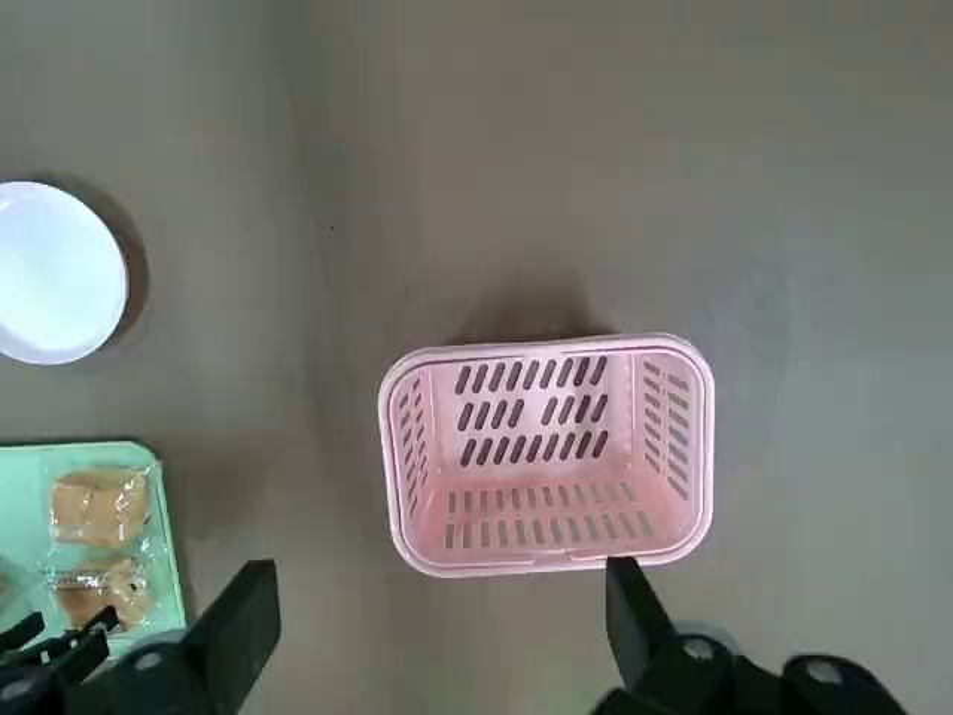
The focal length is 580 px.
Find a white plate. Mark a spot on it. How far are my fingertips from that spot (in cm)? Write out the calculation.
Where the fingertips would meet: at (446, 562), depth ≈ 15.6 cm
White plate: at (64, 282), depth ≈ 59.1 cm
Ahead = object depth - fingertip depth = 59.1 - 15.6 = 43.5 cm
Right of the fingertips ≈ -41.9 cm
Down from the fingertips ≈ -13.5 cm
Straight-line distance = √(ahead² + right² + down²) = √(43.5² + (-41.9)² + (-13.5)²) = 61.9 cm
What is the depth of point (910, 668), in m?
0.677
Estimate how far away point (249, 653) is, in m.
0.119
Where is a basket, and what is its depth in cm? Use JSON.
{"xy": [538, 455], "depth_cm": 62.7}
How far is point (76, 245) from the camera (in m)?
0.583
